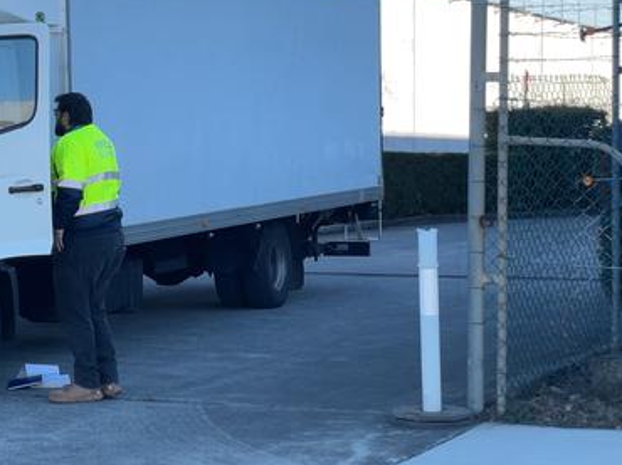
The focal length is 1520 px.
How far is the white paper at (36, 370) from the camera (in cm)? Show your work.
Endpoints: (20, 369), (60, 371)
True size ≈ 28.9 cm
Size in pixels = sqrt((60 - 20)^2 + (371 - 369)^2) = 40 px
Distance from the camera = focal length * true size / size in pixels = 1520 * 28.9 / 40 = 1098.2 cm
